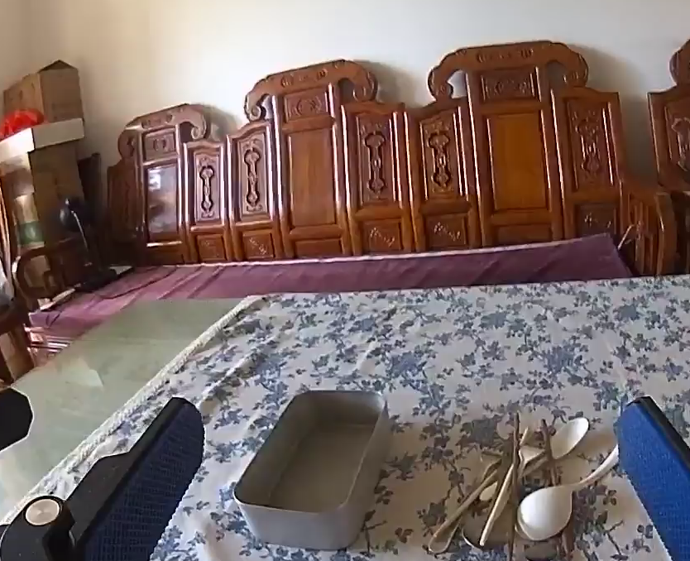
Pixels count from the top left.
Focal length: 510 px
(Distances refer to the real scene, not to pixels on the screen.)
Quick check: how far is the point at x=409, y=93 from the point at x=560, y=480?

It's about 146 centimetres.

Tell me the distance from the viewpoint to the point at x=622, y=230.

Somewhere near 139 centimetres.

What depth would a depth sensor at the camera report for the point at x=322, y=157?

Around 176 centimetres.

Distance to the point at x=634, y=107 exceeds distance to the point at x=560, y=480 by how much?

The point at x=634, y=107 sits 93 centimetres further back.

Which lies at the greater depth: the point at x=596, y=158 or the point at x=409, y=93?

the point at x=409, y=93

